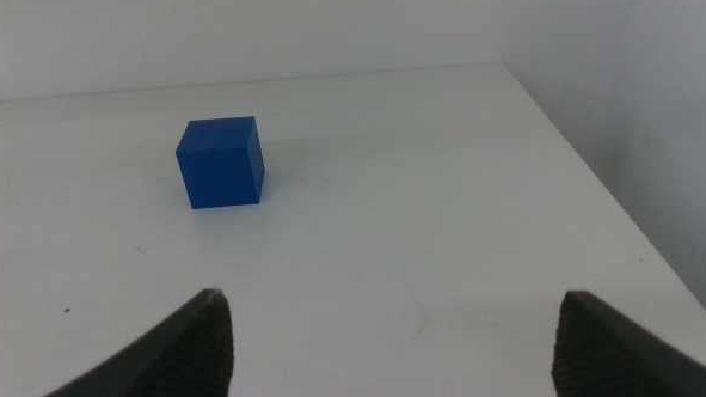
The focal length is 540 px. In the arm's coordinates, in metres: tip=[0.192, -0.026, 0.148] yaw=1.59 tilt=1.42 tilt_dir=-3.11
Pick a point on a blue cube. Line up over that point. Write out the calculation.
Blue cube: pixel (219, 162)
Where the gripper would land: below the picture
Offset right in the picture ≈ -0.119 m
Offset up in the picture ≈ 0.259 m
Picture right, in the arm's axes = (cos(yaw), sin(yaw)) = (cos(1.59), sin(1.59)) = (-0.019, 1.000)
Picture up, in the arm's axes = (-sin(yaw), cos(yaw)) = (-1.000, -0.019)
Move = offset right · picture right + offset up · picture up = -0.119 · (-0.019, 1.000) + 0.259 · (-1.000, -0.019) = (-0.257, -0.124) m
New position = tip + move = (0.192, -0.026) + (-0.257, -0.124) = (-0.065, -0.150) m
Distance to move = √((-0.257)² + (-0.124)²) = 0.285 m
Lined up to begin with (within 0.02 m)? 0.285 ≥ 0.02, so no
